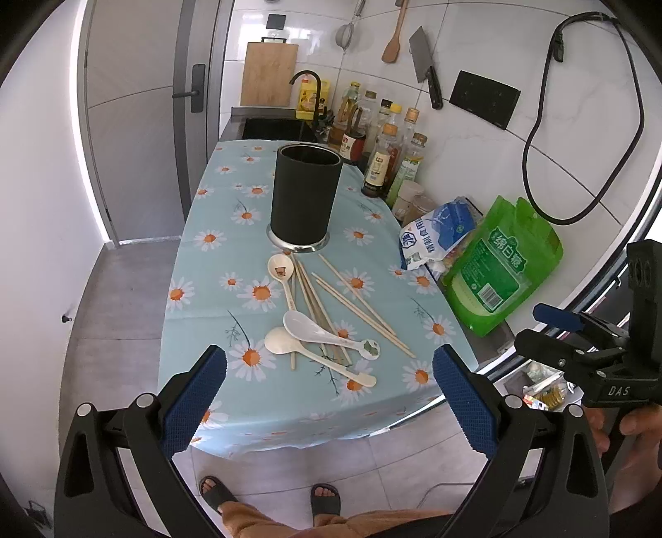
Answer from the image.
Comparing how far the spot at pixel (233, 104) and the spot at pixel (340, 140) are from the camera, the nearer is the spot at pixel (340, 140).
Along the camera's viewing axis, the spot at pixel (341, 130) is 78.3 centimetres out.
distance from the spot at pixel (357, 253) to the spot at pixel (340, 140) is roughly 55.3 centimetres
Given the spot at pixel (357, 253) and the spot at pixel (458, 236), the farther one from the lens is the spot at pixel (357, 253).
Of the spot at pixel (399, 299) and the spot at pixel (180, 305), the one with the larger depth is the spot at pixel (399, 299).
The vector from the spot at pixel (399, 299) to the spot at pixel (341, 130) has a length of 66.2 centimetres.
